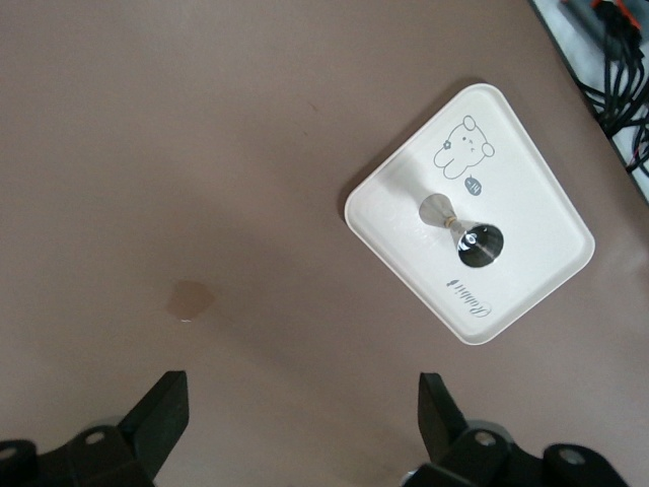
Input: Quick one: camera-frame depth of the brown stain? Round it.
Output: About 49 cm.
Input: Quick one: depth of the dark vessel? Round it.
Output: About 38 cm.
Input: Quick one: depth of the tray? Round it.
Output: About 54 cm.
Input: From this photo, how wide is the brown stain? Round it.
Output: Just about 5 cm.
